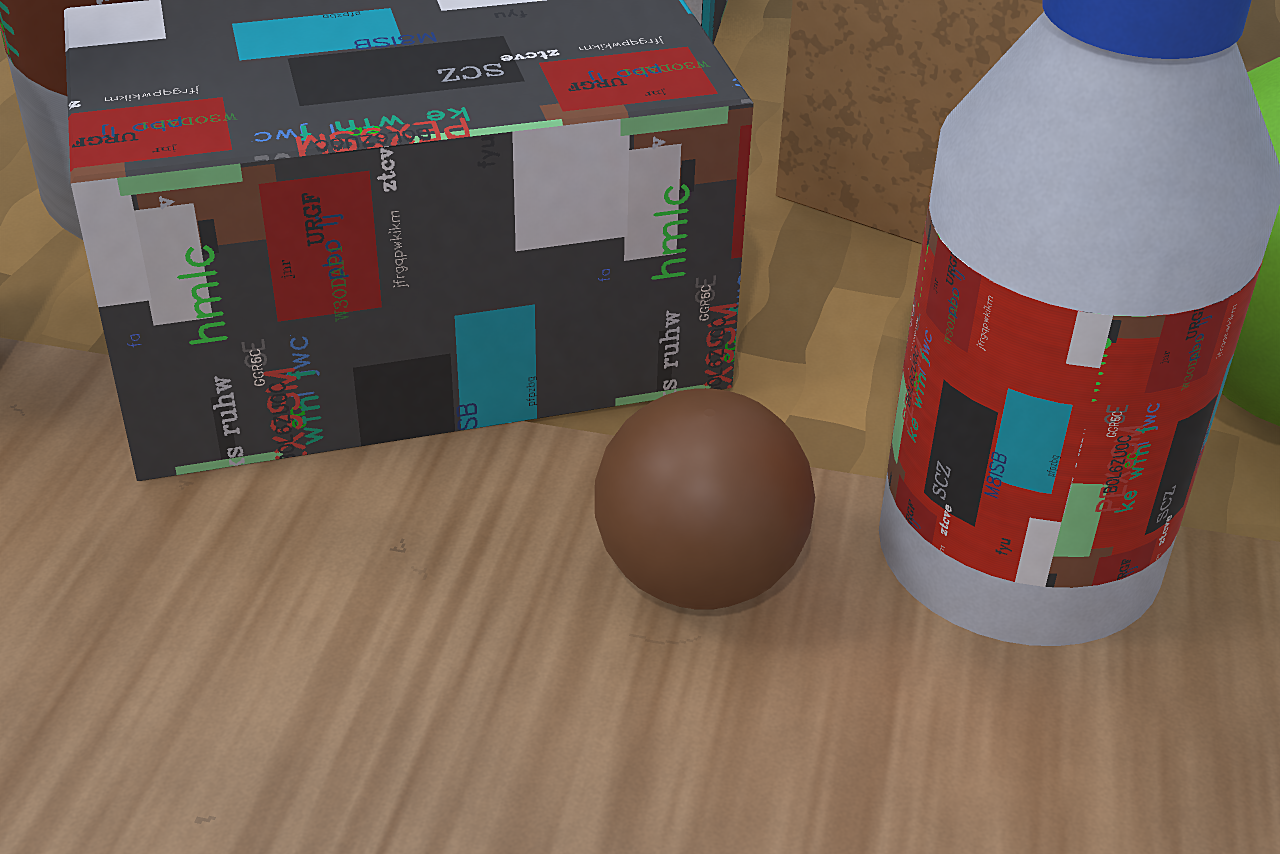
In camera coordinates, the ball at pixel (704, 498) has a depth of 28 centimetres.
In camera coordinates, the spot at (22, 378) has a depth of 36 centimetres.
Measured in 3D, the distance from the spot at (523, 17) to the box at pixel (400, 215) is 6 centimetres.
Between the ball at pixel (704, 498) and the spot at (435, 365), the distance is 8 centimetres.
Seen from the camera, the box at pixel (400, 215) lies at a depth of 31 centimetres.
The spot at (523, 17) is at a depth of 34 centimetres.
